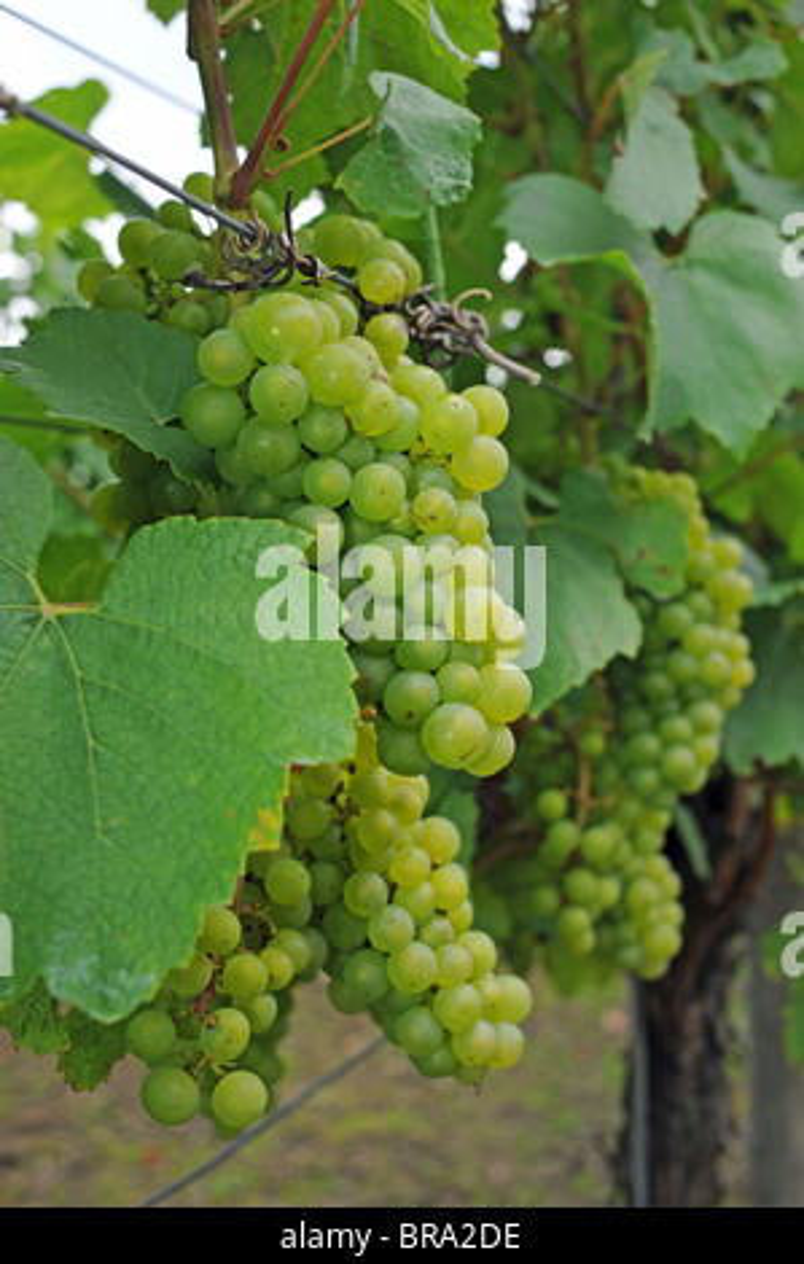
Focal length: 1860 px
Which is farther out, the grape bunch at column 625, row 770 or the grape cluster at column 375, row 496?
grape bunch

Which is farther out, point column 455, row 471 or point column 17, row 157?
point column 17, row 157

What's the distance from my viewpoint to point column 332, row 536, in millimeters?
445

Give me the range from the camera to point column 388, row 816. I need it in millimeters.
477

